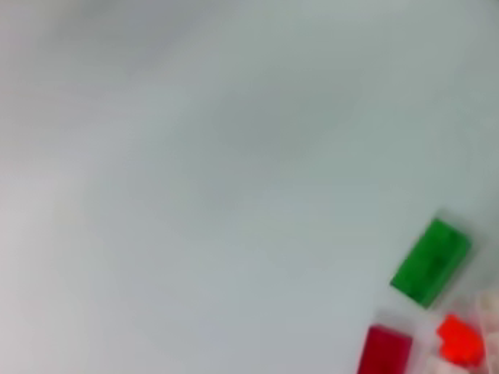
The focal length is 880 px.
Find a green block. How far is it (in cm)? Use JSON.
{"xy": [430, 264], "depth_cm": 33.4}
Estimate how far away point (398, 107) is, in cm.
37.3
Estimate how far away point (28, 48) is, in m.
0.468
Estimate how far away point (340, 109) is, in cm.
38.3
